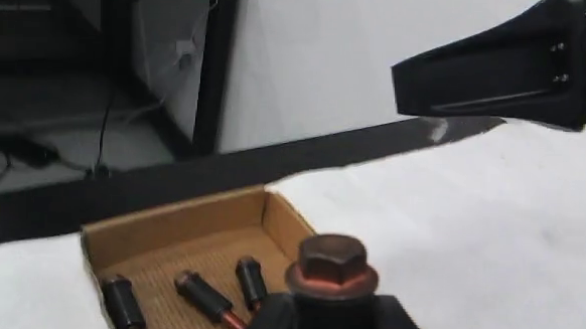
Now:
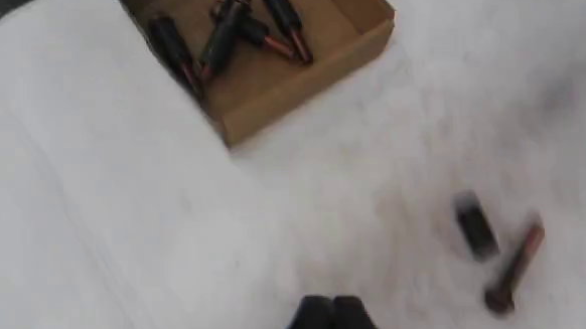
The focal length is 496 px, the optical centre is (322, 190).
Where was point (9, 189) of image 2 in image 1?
out of view
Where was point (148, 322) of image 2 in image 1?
out of view
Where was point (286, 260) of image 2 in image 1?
out of view
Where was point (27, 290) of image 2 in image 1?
out of view
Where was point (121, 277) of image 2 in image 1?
out of view
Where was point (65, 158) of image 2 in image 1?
out of view
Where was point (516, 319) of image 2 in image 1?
out of view
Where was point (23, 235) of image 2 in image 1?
out of view
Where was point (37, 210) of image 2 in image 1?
out of view
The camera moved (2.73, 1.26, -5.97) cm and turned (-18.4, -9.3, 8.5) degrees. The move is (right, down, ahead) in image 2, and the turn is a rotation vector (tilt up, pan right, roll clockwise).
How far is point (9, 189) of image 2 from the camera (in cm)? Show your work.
Same point in image 1: out of view, so can't triangulate
Estimated depth ~ 41.7 cm
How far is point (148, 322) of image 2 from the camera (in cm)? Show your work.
Same point in image 1: out of view, so can't triangulate
Estimated depth ~ 35.7 cm
